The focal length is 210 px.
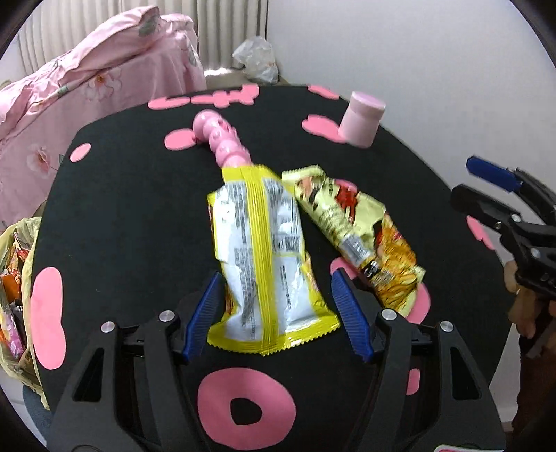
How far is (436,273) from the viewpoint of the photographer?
156mm

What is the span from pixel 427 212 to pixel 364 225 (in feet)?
0.43

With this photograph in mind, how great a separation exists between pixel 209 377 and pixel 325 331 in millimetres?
74

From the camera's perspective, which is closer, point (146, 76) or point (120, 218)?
point (120, 218)

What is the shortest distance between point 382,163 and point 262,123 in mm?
167

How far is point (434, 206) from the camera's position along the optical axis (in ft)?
0.71

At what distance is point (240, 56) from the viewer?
1.34 metres

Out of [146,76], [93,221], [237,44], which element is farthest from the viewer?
[237,44]

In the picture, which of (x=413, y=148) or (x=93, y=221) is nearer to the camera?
(x=93, y=221)

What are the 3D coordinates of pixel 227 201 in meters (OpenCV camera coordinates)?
(-0.029, -0.012, 0.128)

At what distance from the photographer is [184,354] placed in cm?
5.8

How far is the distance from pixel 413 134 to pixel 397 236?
2.339 feet

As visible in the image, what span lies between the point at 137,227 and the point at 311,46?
55.43 inches

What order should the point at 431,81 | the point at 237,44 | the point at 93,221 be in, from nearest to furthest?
the point at 93,221 → the point at 431,81 → the point at 237,44

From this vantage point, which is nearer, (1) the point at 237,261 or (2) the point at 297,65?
(1) the point at 237,261

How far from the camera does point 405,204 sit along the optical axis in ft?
0.68

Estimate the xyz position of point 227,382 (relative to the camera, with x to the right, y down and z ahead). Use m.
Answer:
(-0.027, 0.092, 0.094)

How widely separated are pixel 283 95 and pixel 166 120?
0.21 m

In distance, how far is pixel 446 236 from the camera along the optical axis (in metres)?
0.19

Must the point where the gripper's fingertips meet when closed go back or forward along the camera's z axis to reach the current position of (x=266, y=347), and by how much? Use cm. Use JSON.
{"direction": "back", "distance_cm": 2.4}

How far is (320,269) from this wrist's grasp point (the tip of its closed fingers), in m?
0.04

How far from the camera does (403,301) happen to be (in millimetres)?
116

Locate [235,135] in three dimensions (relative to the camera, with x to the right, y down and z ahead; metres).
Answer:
(-0.038, -0.083, 0.192)

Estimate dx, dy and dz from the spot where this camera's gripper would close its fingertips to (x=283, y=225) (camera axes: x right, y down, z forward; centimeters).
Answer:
(0.6, -3.2, 0.7)

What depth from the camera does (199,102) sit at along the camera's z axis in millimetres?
287

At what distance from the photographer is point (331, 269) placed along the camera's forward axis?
0.15m

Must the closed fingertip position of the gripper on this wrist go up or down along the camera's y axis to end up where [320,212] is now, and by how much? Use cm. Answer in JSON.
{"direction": "up", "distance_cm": 4.2}
